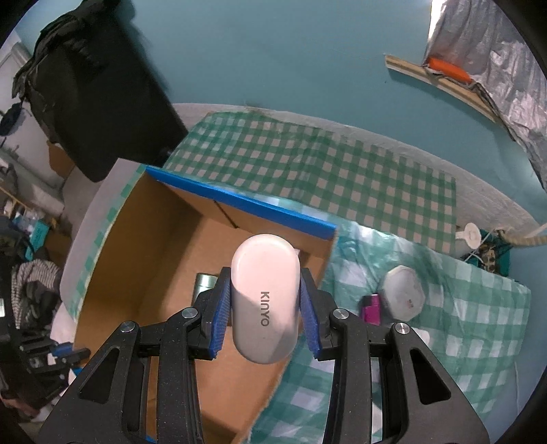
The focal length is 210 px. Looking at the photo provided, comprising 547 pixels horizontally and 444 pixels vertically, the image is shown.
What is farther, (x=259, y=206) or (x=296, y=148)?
(x=296, y=148)

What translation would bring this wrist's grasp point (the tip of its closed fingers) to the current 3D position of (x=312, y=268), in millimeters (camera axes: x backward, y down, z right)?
(-121, 22, 57)

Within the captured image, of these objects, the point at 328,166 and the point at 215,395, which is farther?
the point at 328,166

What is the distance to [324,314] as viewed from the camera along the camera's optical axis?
76 mm

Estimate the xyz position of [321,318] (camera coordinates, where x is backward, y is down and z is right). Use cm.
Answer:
(-7.3, 3.8, 2.2)

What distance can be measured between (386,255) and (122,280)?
350mm

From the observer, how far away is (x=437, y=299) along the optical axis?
0.20m

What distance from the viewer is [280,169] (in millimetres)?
731

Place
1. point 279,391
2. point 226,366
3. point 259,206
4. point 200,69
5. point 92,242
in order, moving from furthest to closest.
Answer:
point 200,69, point 92,242, point 226,366, point 279,391, point 259,206

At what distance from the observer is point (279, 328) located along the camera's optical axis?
0.321ft

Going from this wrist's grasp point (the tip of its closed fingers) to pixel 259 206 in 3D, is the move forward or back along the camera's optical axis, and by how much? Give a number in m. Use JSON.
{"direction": "forward", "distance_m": 0.046}

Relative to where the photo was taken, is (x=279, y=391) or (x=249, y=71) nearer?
(x=279, y=391)

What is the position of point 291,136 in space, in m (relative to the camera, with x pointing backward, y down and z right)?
(-0.764, -0.326, 0.103)

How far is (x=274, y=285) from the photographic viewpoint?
10.0 centimetres

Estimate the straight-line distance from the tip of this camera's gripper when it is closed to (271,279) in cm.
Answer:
3.0

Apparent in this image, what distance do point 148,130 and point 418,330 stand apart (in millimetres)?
1257

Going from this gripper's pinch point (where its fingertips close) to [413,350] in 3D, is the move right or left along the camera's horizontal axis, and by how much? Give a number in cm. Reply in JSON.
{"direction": "right", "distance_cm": 5.1}

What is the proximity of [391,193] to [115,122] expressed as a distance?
120.1 cm

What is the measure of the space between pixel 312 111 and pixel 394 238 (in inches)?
25.09

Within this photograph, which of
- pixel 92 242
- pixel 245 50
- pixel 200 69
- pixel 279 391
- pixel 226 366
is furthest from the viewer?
pixel 200 69

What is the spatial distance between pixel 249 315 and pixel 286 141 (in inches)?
29.92

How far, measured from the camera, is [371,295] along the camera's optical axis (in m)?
0.22

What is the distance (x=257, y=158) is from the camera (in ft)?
2.55

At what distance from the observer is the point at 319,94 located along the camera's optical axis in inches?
24.46

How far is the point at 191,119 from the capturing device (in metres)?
1.05

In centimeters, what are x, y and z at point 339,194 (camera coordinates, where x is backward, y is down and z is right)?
(-65.1, -8.4, 24.1)

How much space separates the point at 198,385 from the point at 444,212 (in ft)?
2.73
